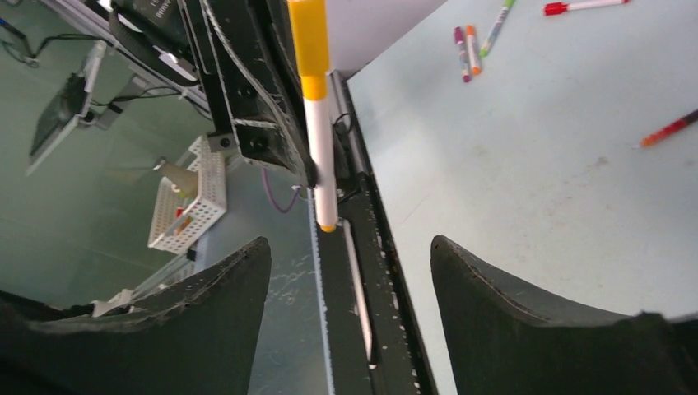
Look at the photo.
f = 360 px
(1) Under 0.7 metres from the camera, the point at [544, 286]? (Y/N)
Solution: Y.
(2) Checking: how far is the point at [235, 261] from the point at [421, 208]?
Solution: Roughly 0.430 metres.
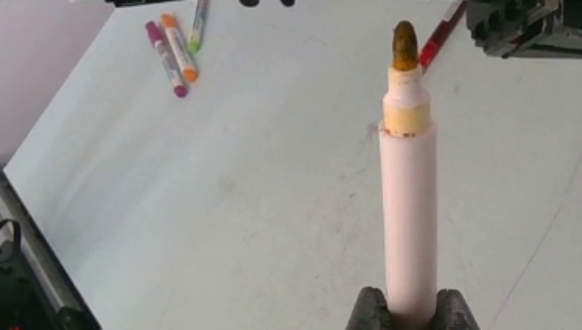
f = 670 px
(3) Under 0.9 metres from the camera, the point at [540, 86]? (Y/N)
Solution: Y.
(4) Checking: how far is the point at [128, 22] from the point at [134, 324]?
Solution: Roughly 0.402 metres.
